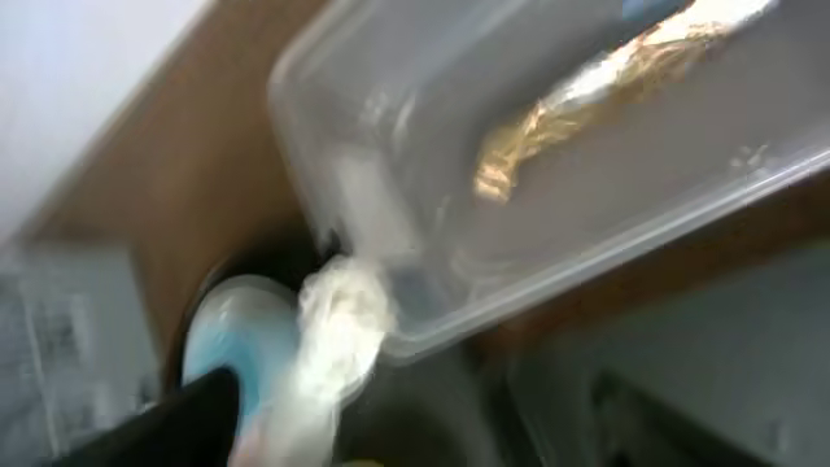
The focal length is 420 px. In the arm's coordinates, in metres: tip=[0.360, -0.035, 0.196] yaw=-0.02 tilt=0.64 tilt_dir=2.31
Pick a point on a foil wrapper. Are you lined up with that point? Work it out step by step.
Foil wrapper: pixel (620, 77)
Spot straight below the gripper: (556, 293)
Error right in the picture ≈ 0.040 m
Error up in the picture ≈ 0.125 m
Picture right, in the arm's axes = (cos(yaw), sin(yaw)) = (cos(-0.02), sin(-0.02)) = (1.000, -0.020)
Picture up, in the arm's axes = (-sin(yaw), cos(yaw)) = (0.020, 1.000)
Move = error right · picture right + error up · picture up = 0.040 · (1.000, -0.020) + 0.125 · (0.020, 1.000) = (0.043, 0.124) m
New position = tip + move = (0.360, -0.035) + (0.043, 0.124) = (0.403, 0.089) m
Length of the move = √(0.043² + 0.124²) = 0.131 m
Lined up (within 0.02 m)? 0.131 ≥ 0.02, so no
